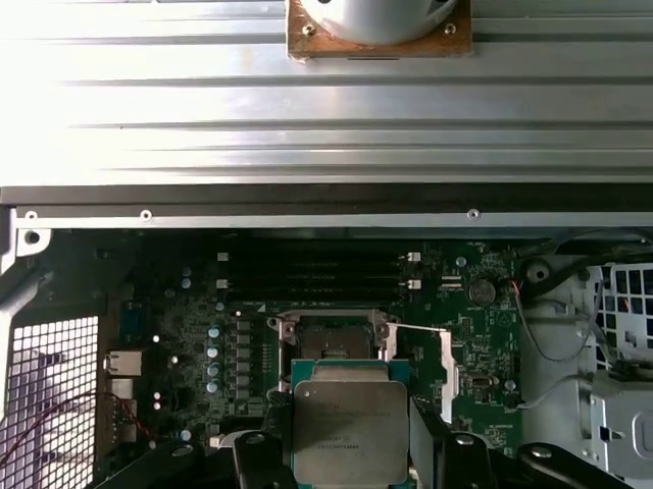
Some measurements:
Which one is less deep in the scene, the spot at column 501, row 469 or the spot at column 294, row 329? spot at column 501, row 469
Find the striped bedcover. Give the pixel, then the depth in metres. not in view
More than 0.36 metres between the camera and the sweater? no sweater in this image
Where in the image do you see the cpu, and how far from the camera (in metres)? column 351, row 429, 0.149 metres
